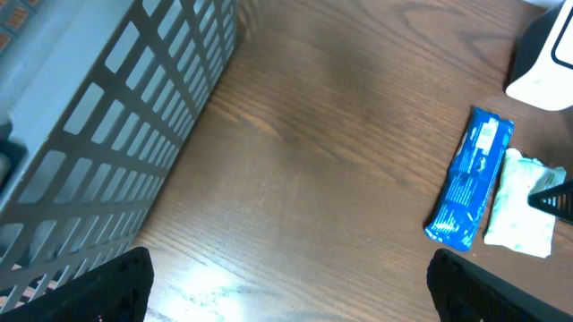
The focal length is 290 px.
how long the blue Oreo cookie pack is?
~18.3 cm.
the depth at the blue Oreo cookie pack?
~37.4 cm.
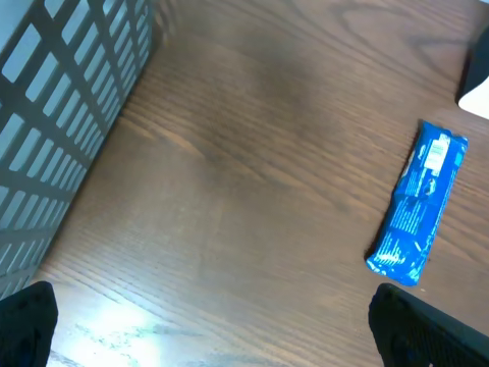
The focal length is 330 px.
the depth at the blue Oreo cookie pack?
~37.2 cm.
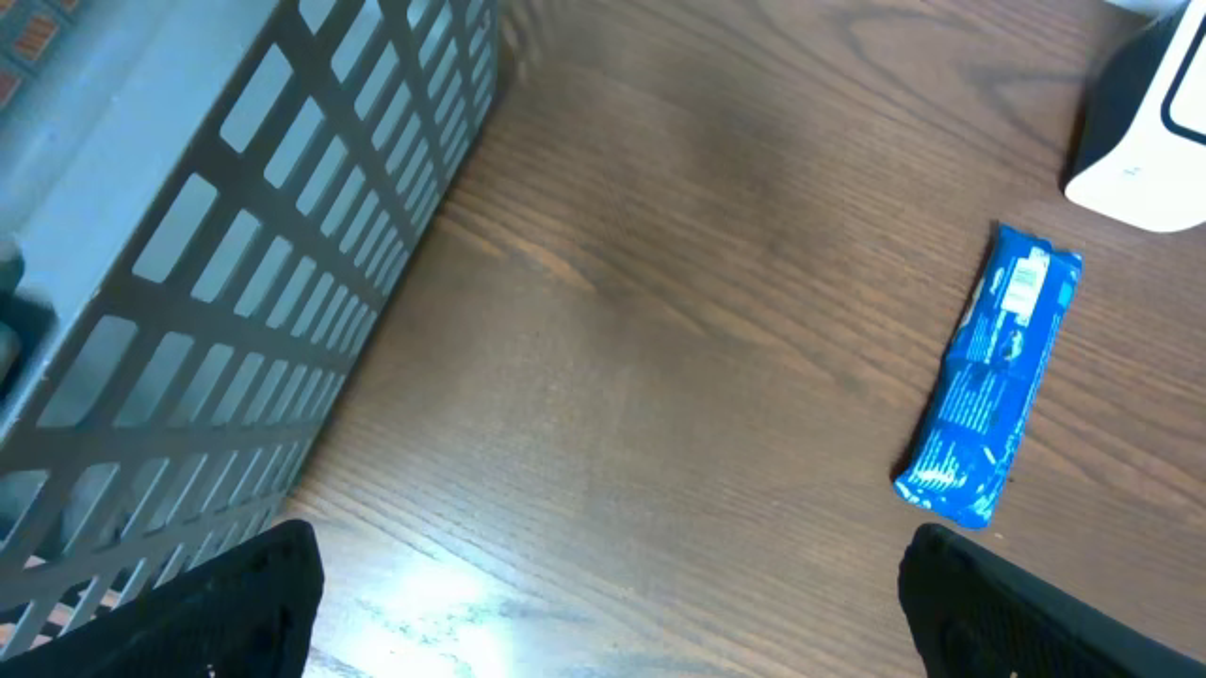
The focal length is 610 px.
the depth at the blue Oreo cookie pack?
~37.1 cm.
